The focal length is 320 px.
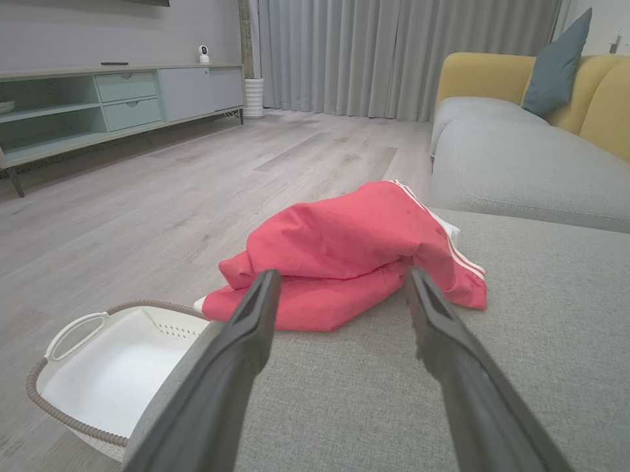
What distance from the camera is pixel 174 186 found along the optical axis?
5.408 feet

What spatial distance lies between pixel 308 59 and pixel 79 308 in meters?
3.663

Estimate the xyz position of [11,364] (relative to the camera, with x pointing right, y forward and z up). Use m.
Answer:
(-0.670, 0.714, -0.283)

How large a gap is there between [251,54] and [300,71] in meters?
0.719

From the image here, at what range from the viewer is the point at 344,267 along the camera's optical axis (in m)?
0.297

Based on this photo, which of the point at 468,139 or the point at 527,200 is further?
the point at 468,139

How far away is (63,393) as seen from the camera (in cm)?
51.9

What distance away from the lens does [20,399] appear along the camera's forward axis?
636 millimetres

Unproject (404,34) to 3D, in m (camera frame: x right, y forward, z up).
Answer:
(0.931, 3.312, 2.099)

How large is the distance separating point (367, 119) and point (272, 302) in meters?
3.801

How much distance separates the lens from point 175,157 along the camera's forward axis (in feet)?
6.911

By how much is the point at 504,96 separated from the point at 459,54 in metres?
0.518

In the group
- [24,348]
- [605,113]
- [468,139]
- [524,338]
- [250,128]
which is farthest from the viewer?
[250,128]

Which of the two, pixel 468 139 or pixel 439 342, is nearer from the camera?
pixel 439 342

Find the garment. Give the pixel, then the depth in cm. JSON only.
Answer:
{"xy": [348, 259], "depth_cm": 28.5}

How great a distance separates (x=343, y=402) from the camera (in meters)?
0.221

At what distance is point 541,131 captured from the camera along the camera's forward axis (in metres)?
1.196

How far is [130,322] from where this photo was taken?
63.1 cm
